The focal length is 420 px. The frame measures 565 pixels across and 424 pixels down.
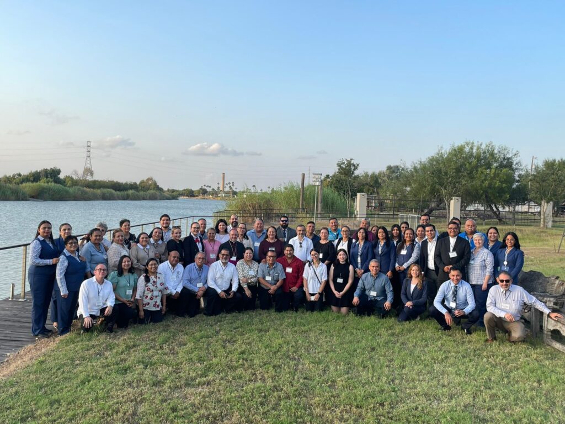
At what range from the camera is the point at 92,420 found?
11.8 feet

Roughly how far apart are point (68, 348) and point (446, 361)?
4.67 meters

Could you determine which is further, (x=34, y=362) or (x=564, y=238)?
(x=564, y=238)

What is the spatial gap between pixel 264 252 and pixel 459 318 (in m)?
3.40

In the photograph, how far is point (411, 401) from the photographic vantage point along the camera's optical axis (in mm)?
4051

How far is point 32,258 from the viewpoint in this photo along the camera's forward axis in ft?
18.9

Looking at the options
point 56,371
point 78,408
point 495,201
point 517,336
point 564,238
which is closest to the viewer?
point 78,408

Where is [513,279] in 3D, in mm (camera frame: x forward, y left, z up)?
(6293, -3472, -1006)

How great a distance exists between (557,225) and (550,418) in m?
31.0

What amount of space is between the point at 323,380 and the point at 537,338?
3.40 m

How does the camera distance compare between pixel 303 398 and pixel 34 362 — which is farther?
pixel 34 362

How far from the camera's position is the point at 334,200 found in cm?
2734

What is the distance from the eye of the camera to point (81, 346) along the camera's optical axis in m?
5.29

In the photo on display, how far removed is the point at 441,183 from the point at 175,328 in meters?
28.1

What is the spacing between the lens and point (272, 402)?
3986mm

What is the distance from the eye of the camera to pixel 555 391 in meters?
4.28

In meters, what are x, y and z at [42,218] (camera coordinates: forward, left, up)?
(27.42, 15.70, -0.45)

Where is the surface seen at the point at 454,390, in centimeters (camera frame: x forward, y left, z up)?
(429, -176, -182)

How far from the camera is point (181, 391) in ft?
13.7

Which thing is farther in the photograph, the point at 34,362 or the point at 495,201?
the point at 495,201

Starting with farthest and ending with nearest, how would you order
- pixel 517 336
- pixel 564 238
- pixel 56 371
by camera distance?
pixel 564 238 → pixel 517 336 → pixel 56 371

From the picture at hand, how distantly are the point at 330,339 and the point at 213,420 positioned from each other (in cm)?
243

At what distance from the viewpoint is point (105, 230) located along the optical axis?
692 centimetres
